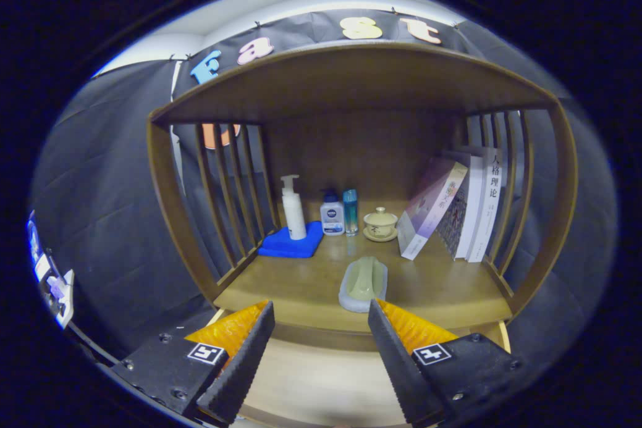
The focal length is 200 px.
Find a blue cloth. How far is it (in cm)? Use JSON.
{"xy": [280, 246], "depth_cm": 46.1}
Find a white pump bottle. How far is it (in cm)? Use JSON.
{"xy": [290, 198], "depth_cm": 47.1}
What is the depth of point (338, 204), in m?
0.495
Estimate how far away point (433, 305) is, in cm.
25.8
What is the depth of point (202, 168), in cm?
29.5
